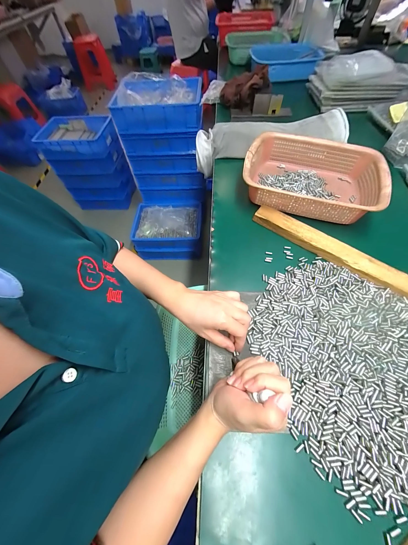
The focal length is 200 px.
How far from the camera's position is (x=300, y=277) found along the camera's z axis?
15.07 inches

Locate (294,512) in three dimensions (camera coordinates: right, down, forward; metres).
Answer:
(0.105, 0.276, 0.236)

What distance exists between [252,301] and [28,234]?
12.78 inches

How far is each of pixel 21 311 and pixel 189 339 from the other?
0.360 m

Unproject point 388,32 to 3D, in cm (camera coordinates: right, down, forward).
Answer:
(91.3, -118.9, 101.5)

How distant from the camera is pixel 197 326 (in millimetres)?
301

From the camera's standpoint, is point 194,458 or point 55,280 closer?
point 55,280

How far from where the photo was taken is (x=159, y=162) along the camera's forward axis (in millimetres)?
1089

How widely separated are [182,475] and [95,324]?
185 millimetres

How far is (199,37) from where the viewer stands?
64.48 inches

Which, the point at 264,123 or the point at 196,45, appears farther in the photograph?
the point at 196,45

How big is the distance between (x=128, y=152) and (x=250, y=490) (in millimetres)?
1252

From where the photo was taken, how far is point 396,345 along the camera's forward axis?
310mm

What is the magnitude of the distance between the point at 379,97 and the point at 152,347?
103.4cm

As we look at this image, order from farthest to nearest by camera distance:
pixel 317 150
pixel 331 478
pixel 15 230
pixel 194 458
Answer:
pixel 317 150 → pixel 331 478 → pixel 194 458 → pixel 15 230

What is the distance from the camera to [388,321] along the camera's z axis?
32.9 cm

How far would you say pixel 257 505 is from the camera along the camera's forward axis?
9.50 inches

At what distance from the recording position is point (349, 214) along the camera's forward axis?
0.419 meters

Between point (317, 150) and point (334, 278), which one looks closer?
point (334, 278)

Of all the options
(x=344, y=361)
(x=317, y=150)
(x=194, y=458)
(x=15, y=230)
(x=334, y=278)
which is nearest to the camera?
(x=15, y=230)

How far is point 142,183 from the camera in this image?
3.878 ft

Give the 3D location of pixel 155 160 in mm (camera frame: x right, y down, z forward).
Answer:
(-252, -586, 1072)

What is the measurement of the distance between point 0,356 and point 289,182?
0.583 m
